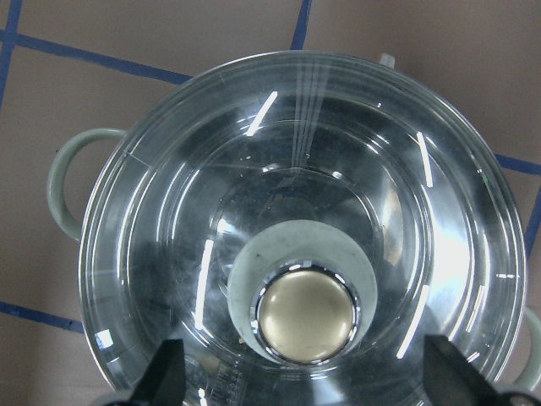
What's the distance between the gripper's fingertips and the lid at (341, 244)? I need it in centimeters. Answer: Around 4.7 cm.
